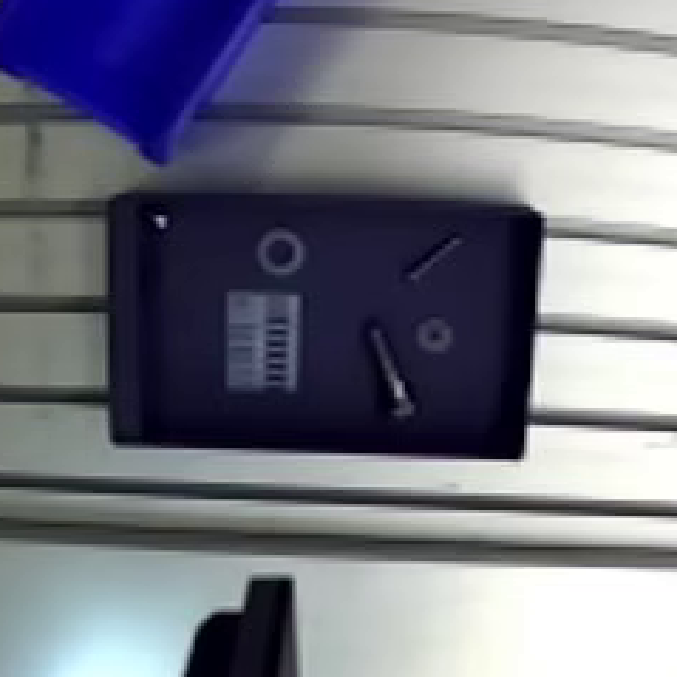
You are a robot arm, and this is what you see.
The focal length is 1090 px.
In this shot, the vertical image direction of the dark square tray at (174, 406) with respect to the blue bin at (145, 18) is down.
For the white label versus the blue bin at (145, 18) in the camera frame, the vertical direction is down.
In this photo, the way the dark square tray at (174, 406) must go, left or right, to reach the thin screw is right.
